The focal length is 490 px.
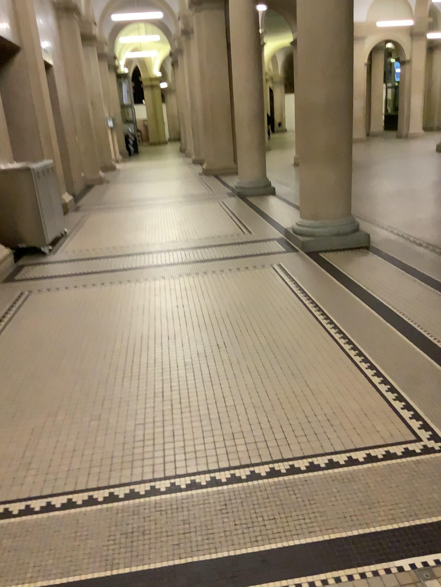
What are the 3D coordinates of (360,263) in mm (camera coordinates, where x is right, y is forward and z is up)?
(1282, 4422, 213)

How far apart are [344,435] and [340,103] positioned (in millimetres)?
3590

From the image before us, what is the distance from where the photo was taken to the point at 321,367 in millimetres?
2691

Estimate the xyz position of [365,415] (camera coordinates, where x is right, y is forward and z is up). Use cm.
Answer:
(67, 223, -59)

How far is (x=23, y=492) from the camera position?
1.91m

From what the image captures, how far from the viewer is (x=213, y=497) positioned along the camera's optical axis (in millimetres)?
1820

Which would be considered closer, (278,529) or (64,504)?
(278,529)

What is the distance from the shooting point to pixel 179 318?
3510 millimetres

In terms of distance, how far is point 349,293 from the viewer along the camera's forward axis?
370 cm

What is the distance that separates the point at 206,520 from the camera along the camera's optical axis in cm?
172

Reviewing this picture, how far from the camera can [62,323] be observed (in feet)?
11.9

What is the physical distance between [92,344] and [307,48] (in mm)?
3448

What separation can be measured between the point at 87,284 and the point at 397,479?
132 inches

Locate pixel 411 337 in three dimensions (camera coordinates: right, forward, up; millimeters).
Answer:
(1155, 2934, -302)

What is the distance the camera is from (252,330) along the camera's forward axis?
3.23 meters

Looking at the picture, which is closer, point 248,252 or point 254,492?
point 254,492

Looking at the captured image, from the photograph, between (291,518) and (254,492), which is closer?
(291,518)

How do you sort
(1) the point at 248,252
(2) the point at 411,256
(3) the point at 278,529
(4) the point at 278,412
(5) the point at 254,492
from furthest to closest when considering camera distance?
(1) the point at 248,252
(2) the point at 411,256
(4) the point at 278,412
(5) the point at 254,492
(3) the point at 278,529

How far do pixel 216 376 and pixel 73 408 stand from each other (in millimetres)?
764

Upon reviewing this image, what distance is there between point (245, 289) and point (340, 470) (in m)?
2.23

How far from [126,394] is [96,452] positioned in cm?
48

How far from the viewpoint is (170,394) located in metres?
2.54

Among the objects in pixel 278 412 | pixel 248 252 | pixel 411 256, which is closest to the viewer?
pixel 278 412
